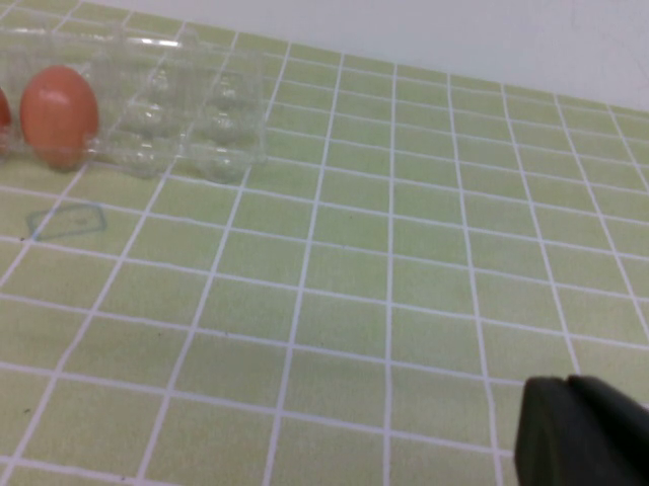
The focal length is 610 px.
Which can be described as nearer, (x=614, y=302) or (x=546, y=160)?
(x=614, y=302)

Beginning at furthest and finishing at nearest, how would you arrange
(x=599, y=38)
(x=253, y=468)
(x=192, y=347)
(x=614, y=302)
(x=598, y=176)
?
1. (x=599, y=38)
2. (x=598, y=176)
3. (x=614, y=302)
4. (x=192, y=347)
5. (x=253, y=468)

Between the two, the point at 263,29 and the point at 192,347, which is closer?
the point at 192,347

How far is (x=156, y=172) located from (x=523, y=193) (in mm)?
249

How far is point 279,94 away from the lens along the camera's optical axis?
0.481m

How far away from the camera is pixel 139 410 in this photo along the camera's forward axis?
0.862 ft

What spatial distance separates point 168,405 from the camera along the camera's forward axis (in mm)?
266

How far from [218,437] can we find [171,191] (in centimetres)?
16.9

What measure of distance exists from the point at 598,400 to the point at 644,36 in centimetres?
52.3

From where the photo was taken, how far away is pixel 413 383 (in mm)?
295

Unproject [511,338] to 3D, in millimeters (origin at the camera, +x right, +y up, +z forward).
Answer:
(100, -44, 327)

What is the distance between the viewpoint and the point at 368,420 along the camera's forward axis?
0.276m

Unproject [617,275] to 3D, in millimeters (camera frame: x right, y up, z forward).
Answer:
(180, -12, 380)

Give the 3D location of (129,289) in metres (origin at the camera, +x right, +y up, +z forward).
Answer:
(-0.098, -0.017, 0.311)

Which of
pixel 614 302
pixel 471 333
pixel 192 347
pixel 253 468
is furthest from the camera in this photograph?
pixel 614 302

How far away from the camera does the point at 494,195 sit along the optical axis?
425 millimetres

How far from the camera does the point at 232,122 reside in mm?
443

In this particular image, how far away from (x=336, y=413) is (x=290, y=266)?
96 millimetres

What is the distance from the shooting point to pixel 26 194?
34.8 centimetres

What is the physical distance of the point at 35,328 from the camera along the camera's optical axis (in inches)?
11.22

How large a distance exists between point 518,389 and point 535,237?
0.424ft

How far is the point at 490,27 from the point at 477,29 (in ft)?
0.036

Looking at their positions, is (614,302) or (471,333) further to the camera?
(614,302)
